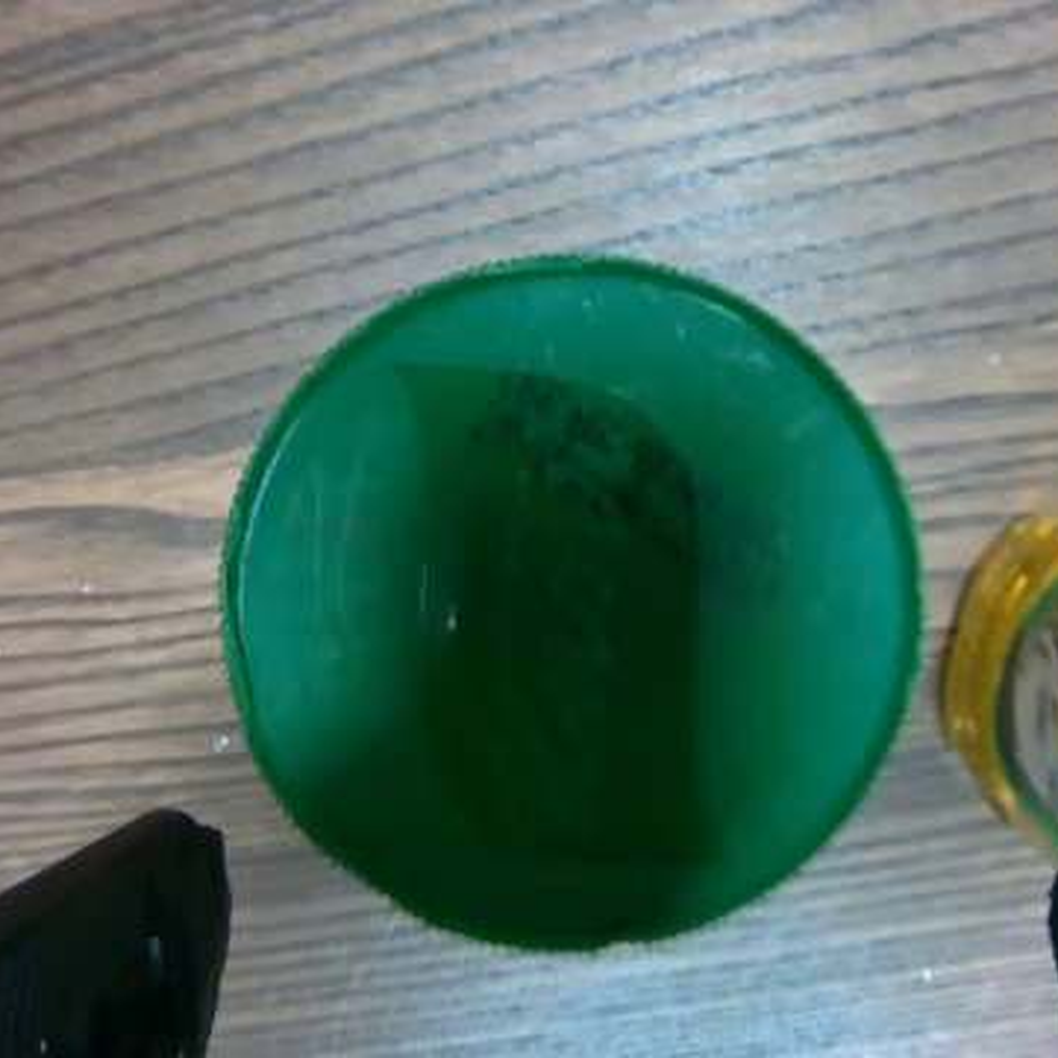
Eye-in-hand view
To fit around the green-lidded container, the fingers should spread 0.064 m.
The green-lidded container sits 0.088 m from the camera.
